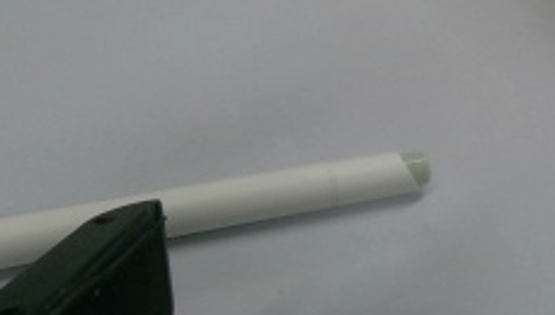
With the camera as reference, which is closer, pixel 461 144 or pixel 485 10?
pixel 461 144

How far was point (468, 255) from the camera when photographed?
0.463ft

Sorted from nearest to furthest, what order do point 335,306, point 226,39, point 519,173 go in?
1. point 335,306
2. point 519,173
3. point 226,39

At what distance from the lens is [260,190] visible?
145 mm

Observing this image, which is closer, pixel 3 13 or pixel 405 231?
pixel 405 231

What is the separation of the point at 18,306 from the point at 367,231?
0.10 metres

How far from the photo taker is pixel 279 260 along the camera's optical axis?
0.470 ft

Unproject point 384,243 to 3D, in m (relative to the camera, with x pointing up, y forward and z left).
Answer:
(-0.024, 0.145, -0.030)

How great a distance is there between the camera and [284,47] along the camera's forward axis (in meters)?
0.20

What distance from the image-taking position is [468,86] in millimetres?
181

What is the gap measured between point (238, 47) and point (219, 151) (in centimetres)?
4.7

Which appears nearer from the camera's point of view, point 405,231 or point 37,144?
point 405,231

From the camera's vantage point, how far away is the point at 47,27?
203 mm

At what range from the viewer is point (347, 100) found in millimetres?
178

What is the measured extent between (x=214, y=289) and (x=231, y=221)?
1.9 centimetres

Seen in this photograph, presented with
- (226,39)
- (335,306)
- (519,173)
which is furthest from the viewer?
(226,39)

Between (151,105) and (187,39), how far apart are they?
0.03 meters

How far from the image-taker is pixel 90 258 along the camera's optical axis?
7.7cm

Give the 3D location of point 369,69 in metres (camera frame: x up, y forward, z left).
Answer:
(0.031, 0.187, -0.033)

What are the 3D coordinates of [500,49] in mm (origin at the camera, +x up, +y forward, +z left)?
(41, 192, -85)

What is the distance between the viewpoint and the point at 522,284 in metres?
0.14

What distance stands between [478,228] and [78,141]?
123 mm

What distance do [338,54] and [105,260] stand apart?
134 millimetres
